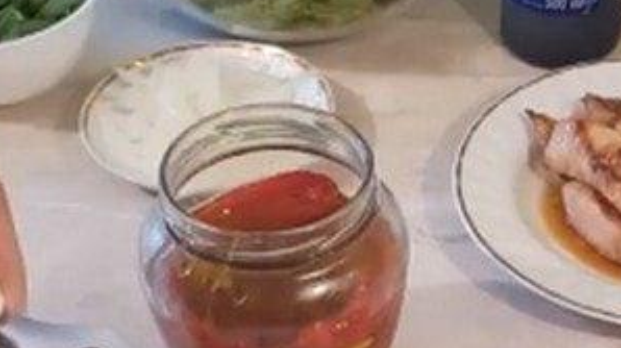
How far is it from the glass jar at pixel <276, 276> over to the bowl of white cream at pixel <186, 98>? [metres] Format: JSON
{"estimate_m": 0.23}

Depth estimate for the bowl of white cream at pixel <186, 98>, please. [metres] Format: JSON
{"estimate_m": 1.42}

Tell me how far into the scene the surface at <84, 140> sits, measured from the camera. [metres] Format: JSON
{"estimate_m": 1.41}

